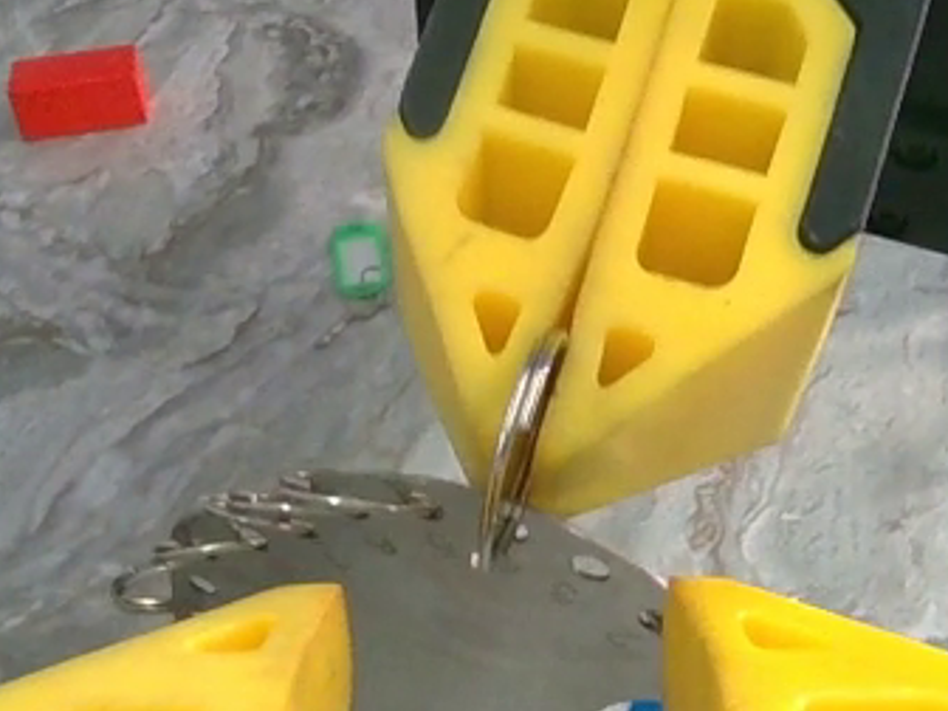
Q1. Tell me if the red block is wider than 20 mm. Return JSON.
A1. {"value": true}

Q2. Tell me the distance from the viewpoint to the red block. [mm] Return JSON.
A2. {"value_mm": 523}

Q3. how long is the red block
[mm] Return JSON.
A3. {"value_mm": 62}

